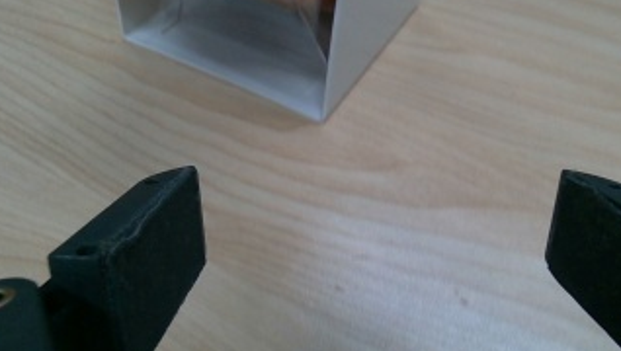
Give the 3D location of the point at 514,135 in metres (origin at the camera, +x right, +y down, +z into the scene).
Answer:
(0.103, -0.020, 0.206)

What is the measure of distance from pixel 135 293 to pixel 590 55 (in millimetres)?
278

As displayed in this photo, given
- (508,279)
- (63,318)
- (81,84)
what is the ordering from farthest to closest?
(81,84) > (508,279) > (63,318)

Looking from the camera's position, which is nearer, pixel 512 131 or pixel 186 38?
pixel 512 131

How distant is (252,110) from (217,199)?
0.056 metres

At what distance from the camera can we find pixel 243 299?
16.1cm

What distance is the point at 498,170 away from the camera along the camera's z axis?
0.193m

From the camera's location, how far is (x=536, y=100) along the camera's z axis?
0.725ft

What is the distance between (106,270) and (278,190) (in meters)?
0.127

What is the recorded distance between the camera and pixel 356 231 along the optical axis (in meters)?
0.177

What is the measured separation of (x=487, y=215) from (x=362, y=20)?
0.108 metres

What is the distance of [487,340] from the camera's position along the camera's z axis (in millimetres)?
148

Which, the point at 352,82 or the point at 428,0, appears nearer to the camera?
the point at 352,82

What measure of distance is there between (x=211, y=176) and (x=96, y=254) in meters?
0.133

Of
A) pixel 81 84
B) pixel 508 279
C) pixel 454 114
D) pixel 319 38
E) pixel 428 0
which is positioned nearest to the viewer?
pixel 508 279

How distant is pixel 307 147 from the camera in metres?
0.205

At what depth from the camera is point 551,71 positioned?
235 millimetres

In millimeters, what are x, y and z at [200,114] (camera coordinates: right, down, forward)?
(-56, -31, 221)

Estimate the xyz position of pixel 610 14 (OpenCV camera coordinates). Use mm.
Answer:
(202, -109, 270)

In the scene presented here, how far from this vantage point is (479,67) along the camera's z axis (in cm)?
23.8

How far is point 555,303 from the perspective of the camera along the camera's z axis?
15.5 centimetres

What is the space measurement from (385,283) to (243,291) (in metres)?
0.054

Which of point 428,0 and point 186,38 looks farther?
point 428,0
